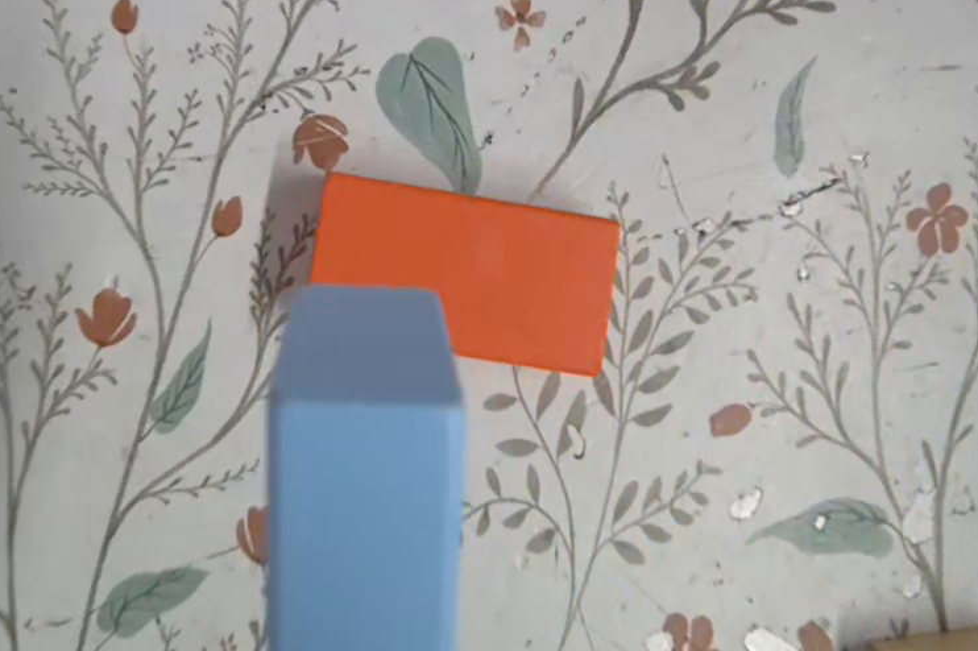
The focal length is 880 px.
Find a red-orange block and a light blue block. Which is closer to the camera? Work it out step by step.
Red-orange block: pixel (467, 273), depth ≈ 17.4 cm
Light blue block: pixel (361, 534), depth ≈ 6.5 cm
Compare the depths: 6.5 < 17.4
Closer: light blue block
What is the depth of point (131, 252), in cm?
18.5
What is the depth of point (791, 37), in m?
0.195
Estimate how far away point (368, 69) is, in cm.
18.8
